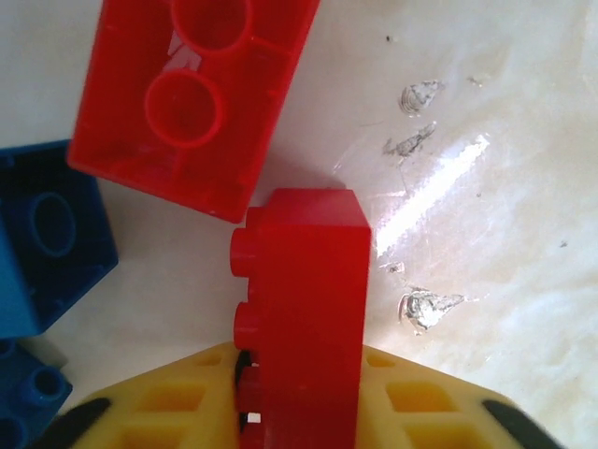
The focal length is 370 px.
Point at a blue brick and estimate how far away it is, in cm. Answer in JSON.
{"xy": [57, 242], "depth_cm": 7.4}
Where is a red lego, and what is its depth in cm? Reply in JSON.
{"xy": [190, 77], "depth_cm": 6.0}
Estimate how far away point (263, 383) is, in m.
0.07
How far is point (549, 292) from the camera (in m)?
0.10
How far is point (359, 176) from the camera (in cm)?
9.0
